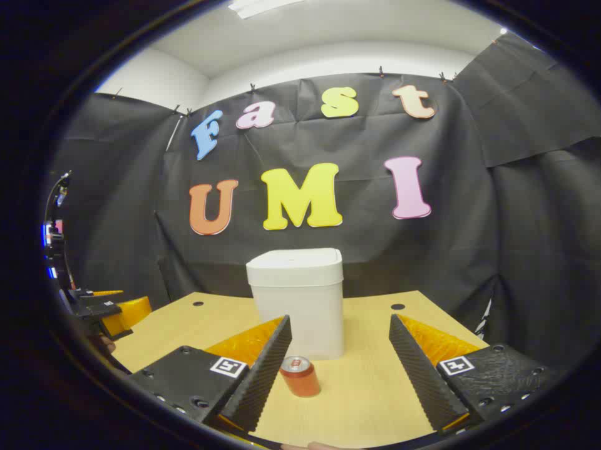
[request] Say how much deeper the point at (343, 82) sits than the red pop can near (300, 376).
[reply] 22.5 in
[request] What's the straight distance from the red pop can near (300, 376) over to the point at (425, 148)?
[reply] 39.1 in
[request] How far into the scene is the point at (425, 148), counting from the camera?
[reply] 27.2 in
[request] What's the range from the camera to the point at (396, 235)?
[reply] 29.3 in
